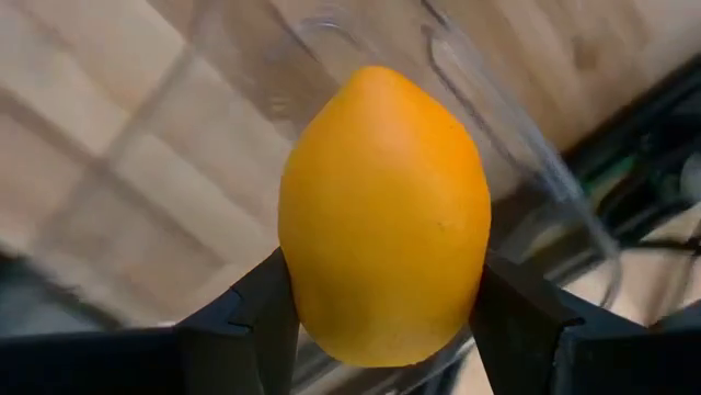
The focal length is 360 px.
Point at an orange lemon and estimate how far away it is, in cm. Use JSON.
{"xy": [382, 214], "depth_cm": 7.3}
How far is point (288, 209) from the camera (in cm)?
8.3
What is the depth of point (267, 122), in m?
0.203
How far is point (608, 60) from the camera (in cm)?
19.7
